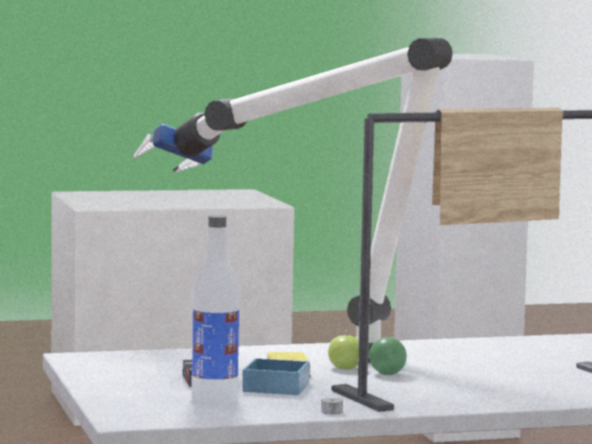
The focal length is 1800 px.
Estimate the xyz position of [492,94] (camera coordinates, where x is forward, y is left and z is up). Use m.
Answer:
(5.462, -0.596, 0.386)

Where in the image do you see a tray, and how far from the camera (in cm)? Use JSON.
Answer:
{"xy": [276, 376], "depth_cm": 298.4}

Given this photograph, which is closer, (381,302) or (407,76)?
(381,302)

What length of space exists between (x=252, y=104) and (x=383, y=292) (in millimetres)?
416

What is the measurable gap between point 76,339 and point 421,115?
2.91 m

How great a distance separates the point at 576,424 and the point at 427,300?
8.722 feet

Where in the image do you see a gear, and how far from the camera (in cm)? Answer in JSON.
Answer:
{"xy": [332, 406], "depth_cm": 284.9}

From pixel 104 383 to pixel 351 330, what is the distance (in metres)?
4.35

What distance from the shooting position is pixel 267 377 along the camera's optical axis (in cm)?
298.7

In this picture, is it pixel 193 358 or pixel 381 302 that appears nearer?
pixel 193 358

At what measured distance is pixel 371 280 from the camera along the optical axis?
3.24 m

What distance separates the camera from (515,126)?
300.6 cm

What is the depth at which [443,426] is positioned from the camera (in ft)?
9.41

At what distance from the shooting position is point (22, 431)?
560.2 cm

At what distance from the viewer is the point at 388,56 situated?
10.374ft

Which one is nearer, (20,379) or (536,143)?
(536,143)

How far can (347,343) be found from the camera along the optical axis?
3165 mm

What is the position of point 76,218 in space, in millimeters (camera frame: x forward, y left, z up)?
(5589, 682, 10)

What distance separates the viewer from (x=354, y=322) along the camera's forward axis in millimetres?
3254
